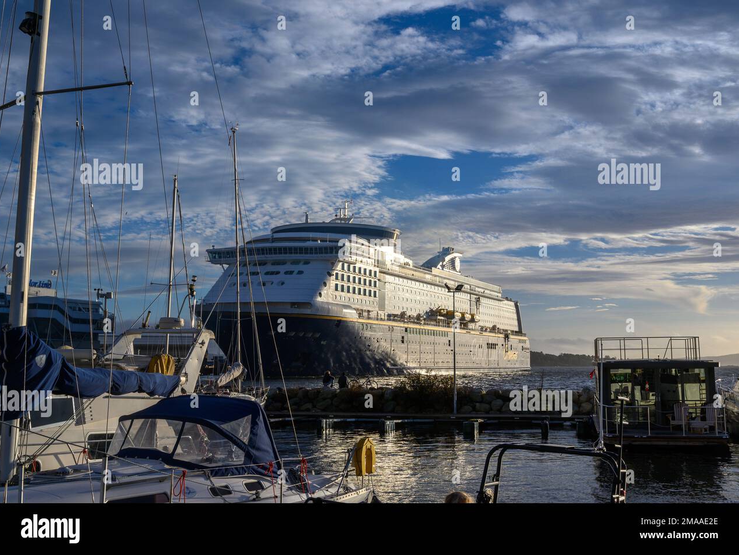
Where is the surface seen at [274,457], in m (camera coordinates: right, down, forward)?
(-1.57, 2.98, 10.62)

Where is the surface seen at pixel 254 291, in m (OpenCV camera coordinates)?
(-11.22, 1.33, 62.31)

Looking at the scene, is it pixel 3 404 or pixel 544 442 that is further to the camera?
pixel 544 442

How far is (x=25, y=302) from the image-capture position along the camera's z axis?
338 inches

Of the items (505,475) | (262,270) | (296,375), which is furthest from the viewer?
(262,270)

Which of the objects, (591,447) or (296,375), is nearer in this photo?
(591,447)

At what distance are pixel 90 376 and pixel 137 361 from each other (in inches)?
484

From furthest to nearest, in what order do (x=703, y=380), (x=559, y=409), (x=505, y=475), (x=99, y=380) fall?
(x=559, y=409), (x=703, y=380), (x=505, y=475), (x=99, y=380)

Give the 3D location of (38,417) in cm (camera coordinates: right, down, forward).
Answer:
(-694, 294, 1342)

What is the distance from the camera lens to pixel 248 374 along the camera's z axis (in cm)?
6119

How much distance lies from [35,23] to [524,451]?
779 inches

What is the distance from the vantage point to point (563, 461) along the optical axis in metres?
20.8

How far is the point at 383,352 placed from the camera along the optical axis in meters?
64.6

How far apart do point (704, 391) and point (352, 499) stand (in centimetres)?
1682

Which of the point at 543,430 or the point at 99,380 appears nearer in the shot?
the point at 99,380

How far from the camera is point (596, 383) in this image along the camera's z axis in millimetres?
24610

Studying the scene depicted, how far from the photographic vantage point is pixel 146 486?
28.6 ft

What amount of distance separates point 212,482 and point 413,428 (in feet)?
73.1

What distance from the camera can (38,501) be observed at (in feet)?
25.8

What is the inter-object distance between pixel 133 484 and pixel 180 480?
67 cm

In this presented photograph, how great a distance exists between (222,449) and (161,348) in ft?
83.8

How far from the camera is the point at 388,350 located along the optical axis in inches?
2594

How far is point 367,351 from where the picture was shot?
61.6 m
